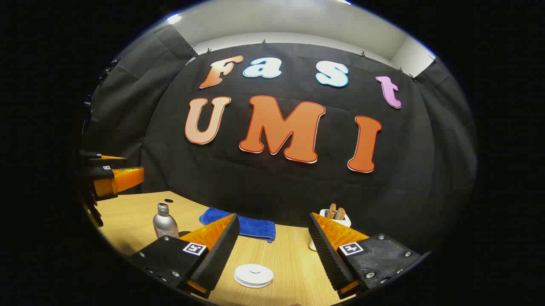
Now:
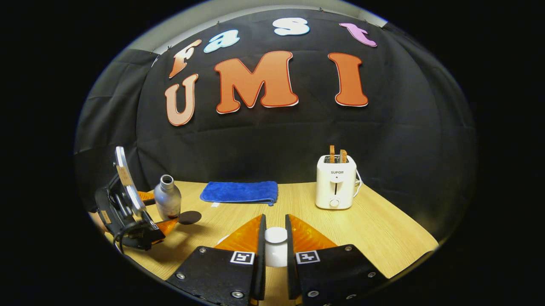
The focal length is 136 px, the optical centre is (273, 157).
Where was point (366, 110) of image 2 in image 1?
[370, 175]
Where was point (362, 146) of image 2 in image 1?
[356, 205]
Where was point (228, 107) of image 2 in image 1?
[251, 146]
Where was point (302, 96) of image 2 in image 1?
[321, 156]
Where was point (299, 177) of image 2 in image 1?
[297, 222]
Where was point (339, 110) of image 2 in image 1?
[348, 173]
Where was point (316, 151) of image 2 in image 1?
[317, 203]
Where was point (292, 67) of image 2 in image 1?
[321, 124]
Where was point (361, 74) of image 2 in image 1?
[377, 141]
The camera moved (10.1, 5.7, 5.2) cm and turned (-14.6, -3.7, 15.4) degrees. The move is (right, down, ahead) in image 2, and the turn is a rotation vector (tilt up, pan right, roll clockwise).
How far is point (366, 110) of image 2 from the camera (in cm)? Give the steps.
Same point in image 1: (370, 175)
Lens distortion: too large to triangulate
Depth by eye: about 42.2 cm
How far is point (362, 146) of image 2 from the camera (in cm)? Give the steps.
Same point in image 1: (356, 205)
Lens distortion: too large to triangulate
Depth by eye: about 48.1 cm
